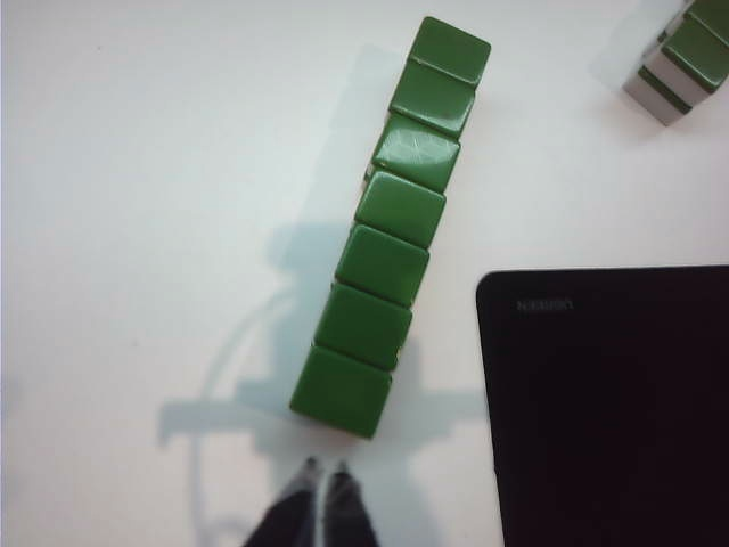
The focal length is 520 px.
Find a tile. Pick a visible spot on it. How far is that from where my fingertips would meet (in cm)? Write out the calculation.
Where the fingertips would meet: pixel (323, 482), depth ≈ 9.5 cm
Tile: pixel (340, 392), depth ≈ 25.2 cm
Forward = object depth − fingertip depth = 25.2 − 9.5 = 15.7 cm
Right of the fingertips ≈ -0.7 cm
Down from the fingertips ≈ 1.9 cm
Straight-line distance = √(forward² + right² + down²) = √(15.7² + (-0.7)² + 1.9²) = 15.8 cm
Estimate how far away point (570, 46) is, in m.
0.371
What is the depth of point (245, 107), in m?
0.323
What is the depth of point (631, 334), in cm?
32.6
